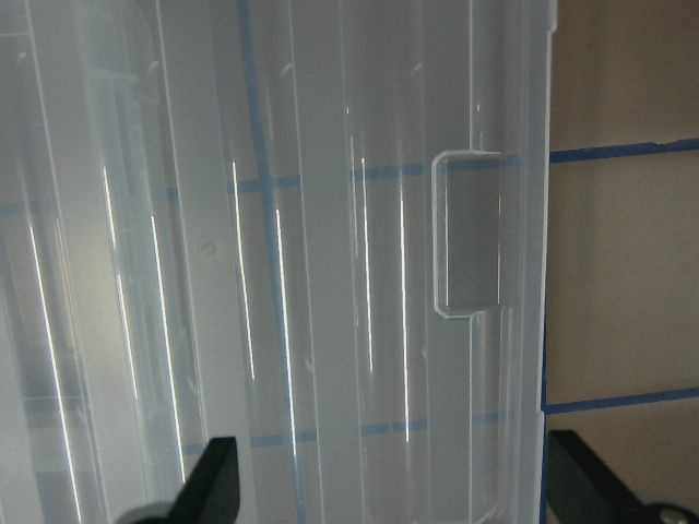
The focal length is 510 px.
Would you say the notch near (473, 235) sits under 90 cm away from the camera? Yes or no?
yes

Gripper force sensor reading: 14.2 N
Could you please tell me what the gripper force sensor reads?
It reads 14.2 N.

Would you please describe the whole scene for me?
A transparent, ridged plastic object fills most of the view, with a recessed notch near its right side. Behind it is a brown surface marked with blue lines, some of which show through the plastic. Two dark gripper fingers reach in from the bottom of the view.

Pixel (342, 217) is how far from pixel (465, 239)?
11.1 cm

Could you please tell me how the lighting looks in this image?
Rather dim, with bright streaks of glare.

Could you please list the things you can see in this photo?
I can see a clear ridged plastic item, a brown surface with blue lines on it, and dark gripper fingers at the bottom edge.

